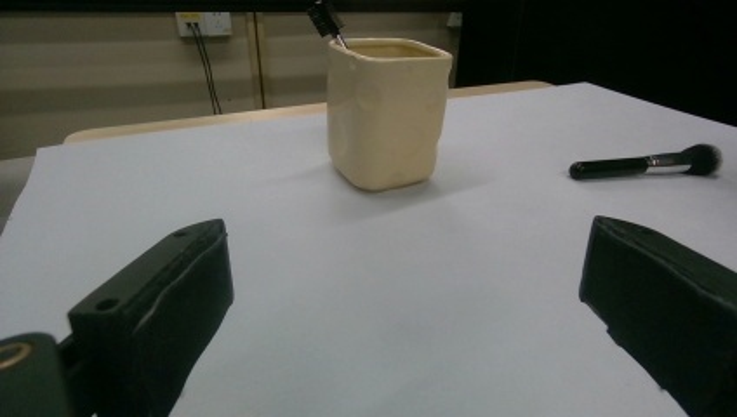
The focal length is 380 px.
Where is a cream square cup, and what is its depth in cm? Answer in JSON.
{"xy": [388, 112], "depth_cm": 27.7}
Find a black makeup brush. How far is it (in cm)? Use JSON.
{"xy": [645, 162], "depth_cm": 36.8}
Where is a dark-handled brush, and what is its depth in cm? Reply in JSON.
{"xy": [324, 19], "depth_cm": 29.7}
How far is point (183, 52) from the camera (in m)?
1.25
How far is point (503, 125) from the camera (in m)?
0.47
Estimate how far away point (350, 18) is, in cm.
149.2
